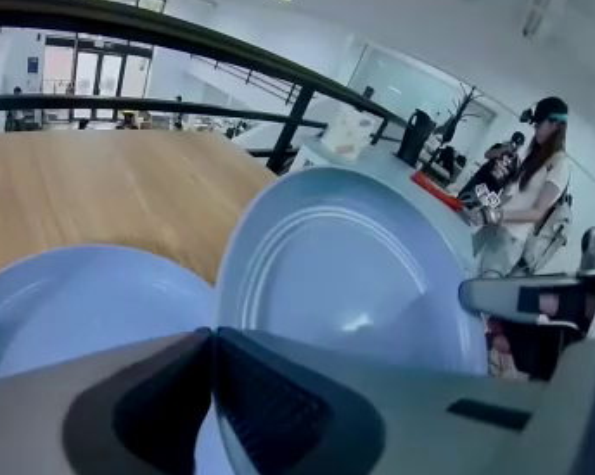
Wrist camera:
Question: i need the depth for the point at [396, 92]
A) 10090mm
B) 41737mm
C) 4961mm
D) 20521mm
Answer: C) 4961mm

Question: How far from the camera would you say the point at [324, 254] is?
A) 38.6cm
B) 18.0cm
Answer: B) 18.0cm

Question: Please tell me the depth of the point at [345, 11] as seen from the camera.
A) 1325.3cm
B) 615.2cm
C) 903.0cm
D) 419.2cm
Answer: D) 419.2cm

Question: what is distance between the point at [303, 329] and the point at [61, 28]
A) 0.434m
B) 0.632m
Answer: B) 0.632m

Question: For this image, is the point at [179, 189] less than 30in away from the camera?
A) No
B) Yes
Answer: B) Yes

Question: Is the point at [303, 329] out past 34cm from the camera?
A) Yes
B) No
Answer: B) No

